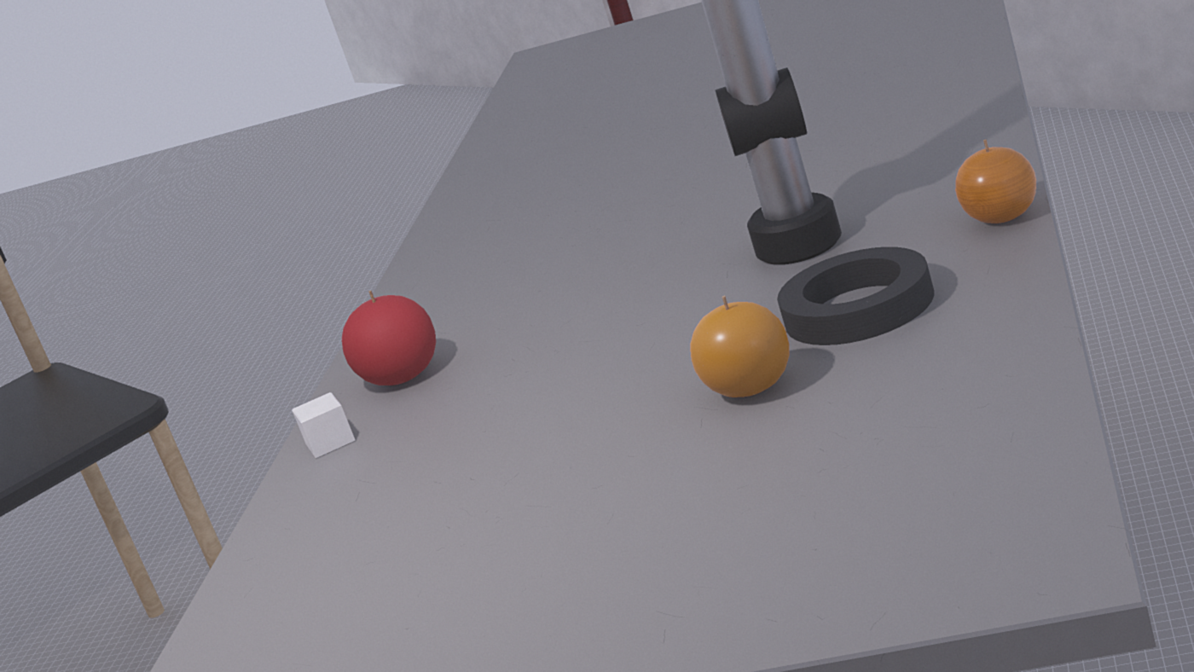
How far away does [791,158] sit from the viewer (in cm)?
153.2

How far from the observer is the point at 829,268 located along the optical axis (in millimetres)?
1456

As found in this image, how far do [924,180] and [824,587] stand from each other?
2.057ft

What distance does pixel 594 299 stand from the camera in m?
1.614

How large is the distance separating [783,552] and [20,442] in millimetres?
1758

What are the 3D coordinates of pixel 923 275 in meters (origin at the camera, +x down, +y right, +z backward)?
(-0.044, 0.241, -1.390)

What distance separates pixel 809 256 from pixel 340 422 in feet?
1.326

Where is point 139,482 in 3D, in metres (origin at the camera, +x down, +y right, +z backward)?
(0.281, -0.879, -3.614)

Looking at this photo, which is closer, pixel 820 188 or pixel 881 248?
pixel 881 248

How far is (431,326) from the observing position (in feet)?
5.135

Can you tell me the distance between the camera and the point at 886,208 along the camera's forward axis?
1599 millimetres

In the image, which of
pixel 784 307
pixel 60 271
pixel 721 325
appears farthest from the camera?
pixel 60 271

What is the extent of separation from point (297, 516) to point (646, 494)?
0.957 ft

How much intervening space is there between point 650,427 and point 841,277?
0.216 meters

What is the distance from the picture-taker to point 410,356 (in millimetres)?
1542

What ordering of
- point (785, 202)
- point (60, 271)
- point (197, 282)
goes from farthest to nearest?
point (60, 271), point (197, 282), point (785, 202)

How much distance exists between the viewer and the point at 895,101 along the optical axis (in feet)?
6.071

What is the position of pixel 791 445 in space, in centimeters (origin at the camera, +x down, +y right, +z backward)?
(7.4, 13.0, -126.3)

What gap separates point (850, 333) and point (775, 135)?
21.7 cm

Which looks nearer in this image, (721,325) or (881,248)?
(721,325)

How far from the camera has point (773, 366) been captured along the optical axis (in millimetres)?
1322

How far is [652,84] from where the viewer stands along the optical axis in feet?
7.122
